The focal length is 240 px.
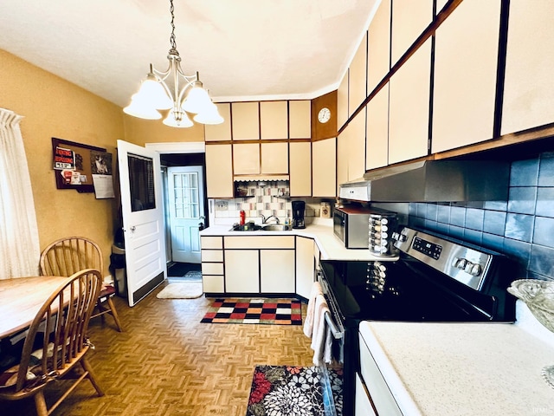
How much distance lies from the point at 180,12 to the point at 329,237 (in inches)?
86.0

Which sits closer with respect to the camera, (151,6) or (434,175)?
(434,175)

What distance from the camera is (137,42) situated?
187 centimetres

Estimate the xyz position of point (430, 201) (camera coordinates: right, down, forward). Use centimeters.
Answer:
(57, -2, 88)

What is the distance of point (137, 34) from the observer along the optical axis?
1758mm

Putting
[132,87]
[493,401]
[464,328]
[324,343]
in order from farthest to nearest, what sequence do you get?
[132,87] → [324,343] → [464,328] → [493,401]

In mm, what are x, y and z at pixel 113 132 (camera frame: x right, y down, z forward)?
(-2213, -1027, 3229)

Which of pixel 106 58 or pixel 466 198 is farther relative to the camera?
pixel 106 58

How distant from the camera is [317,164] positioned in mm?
2961

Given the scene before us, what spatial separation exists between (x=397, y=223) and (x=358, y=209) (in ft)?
1.77

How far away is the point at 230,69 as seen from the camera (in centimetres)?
232

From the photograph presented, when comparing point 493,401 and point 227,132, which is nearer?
point 493,401

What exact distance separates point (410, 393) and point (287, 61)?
241 cm

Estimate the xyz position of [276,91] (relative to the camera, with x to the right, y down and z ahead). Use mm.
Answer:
(-5, -1413, 2889)

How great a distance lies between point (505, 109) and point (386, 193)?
47 cm

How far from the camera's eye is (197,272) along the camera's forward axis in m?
4.09

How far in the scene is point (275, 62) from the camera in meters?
2.20

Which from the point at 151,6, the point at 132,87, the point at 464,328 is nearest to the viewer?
the point at 464,328

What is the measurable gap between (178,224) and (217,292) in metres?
2.04

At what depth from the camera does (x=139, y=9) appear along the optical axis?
4.95ft

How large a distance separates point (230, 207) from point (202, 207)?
1.15 m

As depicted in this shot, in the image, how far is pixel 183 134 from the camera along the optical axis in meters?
3.39

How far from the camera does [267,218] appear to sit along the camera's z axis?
3.40 metres
